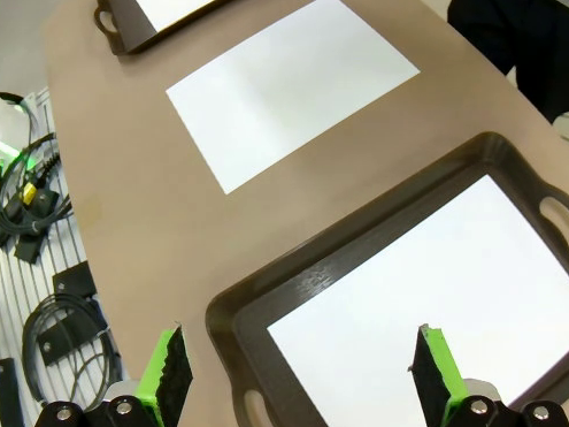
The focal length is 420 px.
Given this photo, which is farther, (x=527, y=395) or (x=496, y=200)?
(x=496, y=200)

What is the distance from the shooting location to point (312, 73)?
0.538m

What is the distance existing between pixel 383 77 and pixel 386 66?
0.020m

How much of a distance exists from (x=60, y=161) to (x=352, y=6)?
0.631m

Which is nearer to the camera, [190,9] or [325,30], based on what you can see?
[325,30]

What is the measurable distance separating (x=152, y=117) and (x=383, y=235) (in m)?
0.366

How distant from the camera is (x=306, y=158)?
0.493 metres

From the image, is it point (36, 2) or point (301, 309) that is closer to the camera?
point (301, 309)

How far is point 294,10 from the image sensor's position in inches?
23.19

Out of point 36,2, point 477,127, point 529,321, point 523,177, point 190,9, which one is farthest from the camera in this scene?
point 36,2

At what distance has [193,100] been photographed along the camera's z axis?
22.27 inches

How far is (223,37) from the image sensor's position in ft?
1.968

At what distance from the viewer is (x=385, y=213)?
44.2cm

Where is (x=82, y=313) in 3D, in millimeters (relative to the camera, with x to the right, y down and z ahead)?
(-342, 168, 631)

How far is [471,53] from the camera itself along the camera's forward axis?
1.631 feet

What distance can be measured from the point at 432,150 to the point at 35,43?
2716mm

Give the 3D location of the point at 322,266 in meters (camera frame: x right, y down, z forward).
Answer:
(0.040, 0.056, 0.435)

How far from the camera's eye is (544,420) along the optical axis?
77 mm

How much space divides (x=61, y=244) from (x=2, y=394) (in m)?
0.325

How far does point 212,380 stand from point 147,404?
35.1cm

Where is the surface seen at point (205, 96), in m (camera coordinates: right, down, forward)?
(-0.112, -0.165, 0.563)

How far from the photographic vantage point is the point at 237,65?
571 mm

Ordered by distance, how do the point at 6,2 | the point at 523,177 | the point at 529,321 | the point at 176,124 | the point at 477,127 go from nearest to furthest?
the point at 529,321, the point at 523,177, the point at 477,127, the point at 176,124, the point at 6,2
